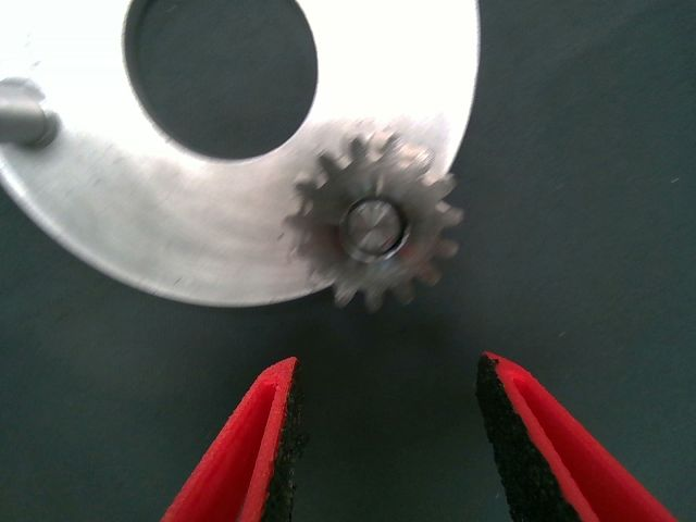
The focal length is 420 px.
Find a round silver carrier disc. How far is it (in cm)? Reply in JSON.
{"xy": [185, 225], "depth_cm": 12.6}
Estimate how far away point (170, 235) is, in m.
0.13
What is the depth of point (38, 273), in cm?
12.8
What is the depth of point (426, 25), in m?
0.11
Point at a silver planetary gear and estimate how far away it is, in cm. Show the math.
Position in the image: (371, 220)
Edges: (312, 269), (434, 176)
Apparent span = √((434 - 312)² + (269 - 176)²) = 153 px
True span ≈ 3.6 cm
Depth = focal length × true span / apparent span = 420 × 3.6 / 153 = 9.9 cm
